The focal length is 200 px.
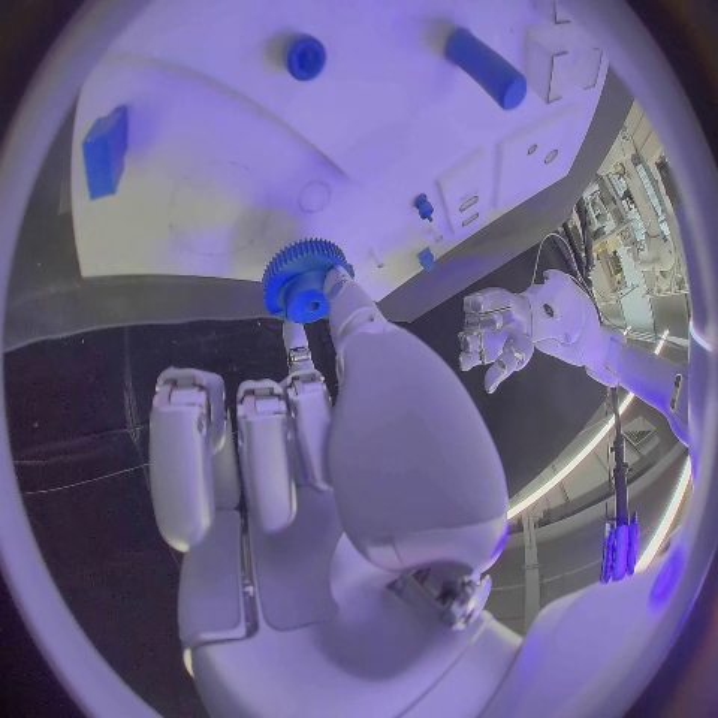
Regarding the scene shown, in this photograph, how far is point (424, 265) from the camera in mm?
259

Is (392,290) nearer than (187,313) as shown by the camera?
No

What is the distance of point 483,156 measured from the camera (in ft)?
0.390

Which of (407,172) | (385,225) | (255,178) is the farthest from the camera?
(385,225)

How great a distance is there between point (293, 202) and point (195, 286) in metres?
0.099

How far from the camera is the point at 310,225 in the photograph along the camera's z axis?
0.465 ft

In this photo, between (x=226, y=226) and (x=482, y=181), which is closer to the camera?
(x=226, y=226)

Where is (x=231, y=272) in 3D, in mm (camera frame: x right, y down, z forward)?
(-100, -57, 143)

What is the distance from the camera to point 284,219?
125mm

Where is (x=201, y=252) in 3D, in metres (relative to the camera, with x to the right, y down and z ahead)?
(-0.105, -0.059, 0.109)

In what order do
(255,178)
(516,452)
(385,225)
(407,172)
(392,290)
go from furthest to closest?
(516,452)
(392,290)
(385,225)
(407,172)
(255,178)

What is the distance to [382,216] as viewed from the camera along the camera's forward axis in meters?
0.164

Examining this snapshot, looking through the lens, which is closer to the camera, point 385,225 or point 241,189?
point 241,189

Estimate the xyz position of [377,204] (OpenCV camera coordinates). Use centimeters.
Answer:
(2.1, -10.3, 14.9)

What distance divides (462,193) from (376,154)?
0.119 metres

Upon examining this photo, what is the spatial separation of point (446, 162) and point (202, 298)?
23.0cm

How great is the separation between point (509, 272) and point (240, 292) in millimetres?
776

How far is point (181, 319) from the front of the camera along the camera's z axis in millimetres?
157

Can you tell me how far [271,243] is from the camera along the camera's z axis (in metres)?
0.139

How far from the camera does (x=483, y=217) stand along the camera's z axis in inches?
8.43

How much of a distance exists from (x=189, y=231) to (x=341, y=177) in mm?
102

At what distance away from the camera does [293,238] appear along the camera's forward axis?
14.6 cm

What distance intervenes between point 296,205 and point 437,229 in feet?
0.571
